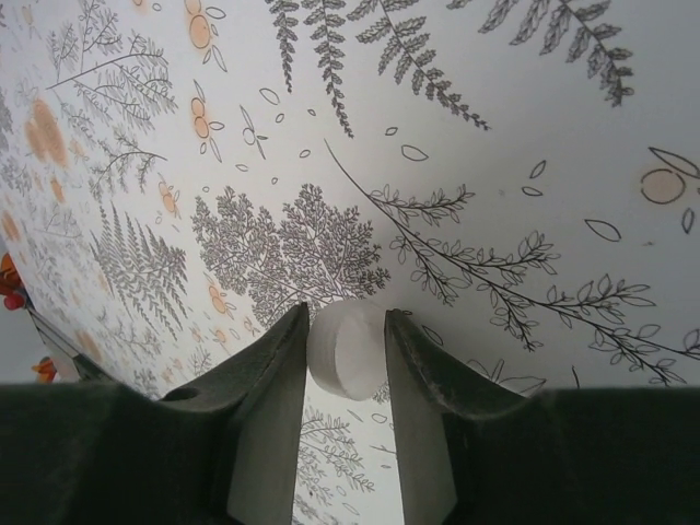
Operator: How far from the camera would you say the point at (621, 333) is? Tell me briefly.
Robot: Approximately 0.102 m.
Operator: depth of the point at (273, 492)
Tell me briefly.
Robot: About 0.083 m from the camera.
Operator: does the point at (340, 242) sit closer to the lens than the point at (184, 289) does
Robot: Yes
